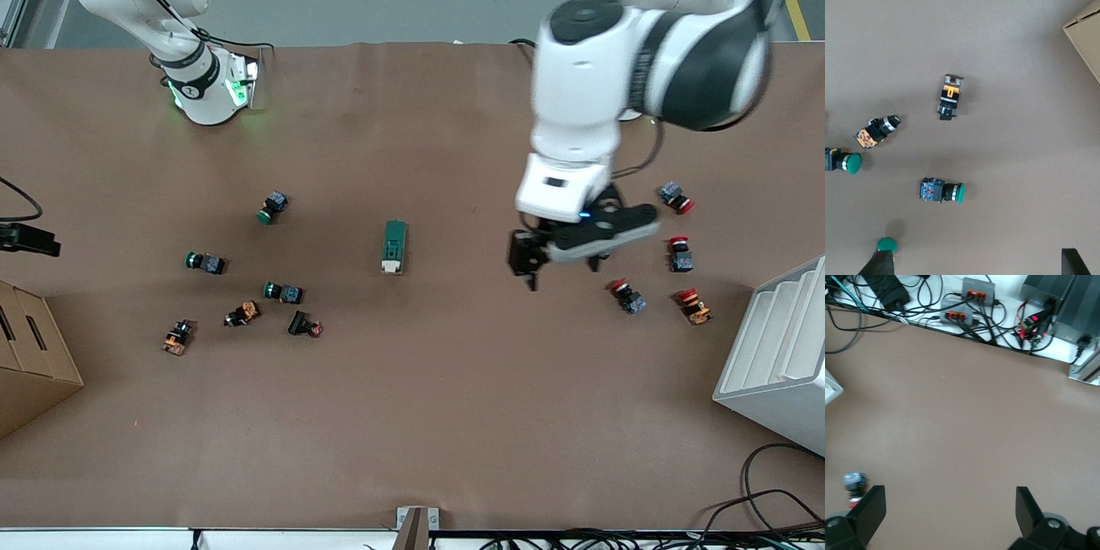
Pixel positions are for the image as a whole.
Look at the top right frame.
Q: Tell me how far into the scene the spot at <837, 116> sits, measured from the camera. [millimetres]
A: Looks like 540 millimetres.
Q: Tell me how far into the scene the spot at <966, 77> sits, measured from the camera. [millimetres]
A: Looks like 499 millimetres.
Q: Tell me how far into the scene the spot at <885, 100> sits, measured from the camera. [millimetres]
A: Looks like 523 millimetres.
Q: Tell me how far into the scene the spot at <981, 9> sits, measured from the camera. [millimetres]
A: Looks like 469 millimetres.
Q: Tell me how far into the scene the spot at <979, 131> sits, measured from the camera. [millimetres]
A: Looks like 520 millimetres.
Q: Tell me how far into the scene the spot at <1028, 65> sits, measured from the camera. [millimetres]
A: Looks like 483 millimetres.
